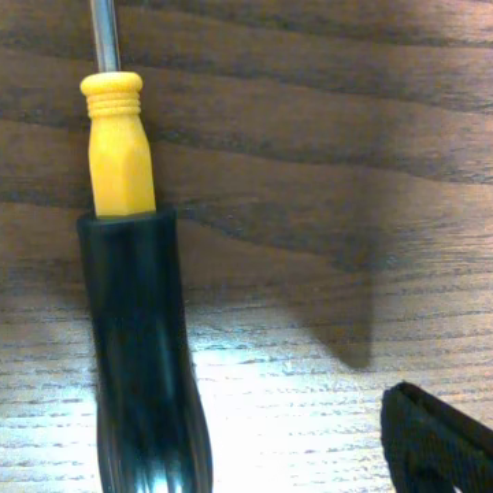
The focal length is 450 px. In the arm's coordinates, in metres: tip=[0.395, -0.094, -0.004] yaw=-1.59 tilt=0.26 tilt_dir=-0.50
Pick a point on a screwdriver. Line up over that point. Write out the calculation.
Screwdriver: at (152, 432)
Spot straight below the gripper: (177, 404)
Error right in the picture ≈ -0.006 m
Error up in the picture ≈ 0.002 m
Picture right, in the arm's axes = (cos(yaw), sin(yaw)) = (cos(-1.59), sin(-1.59)) = (-0.019, -1.000)
Picture up, in the arm's axes = (-sin(yaw), cos(yaw)) = (1.000, -0.019)
Move = error right * picture right + error up * picture up = -0.006 * (-0.019, -1.000) + 0.002 * (1.000, -0.019) = (0.002, 0.006) m
Goal = tip + move = (0.395, -0.094) + (0.002, 0.006) = (0.397, -0.088) m
Distance to move = sqrt(0.002^2 + 0.006^2) = 0.006 m
Lined up to begin with (within 0.02 m)? 0.006 < 0.02, so yes
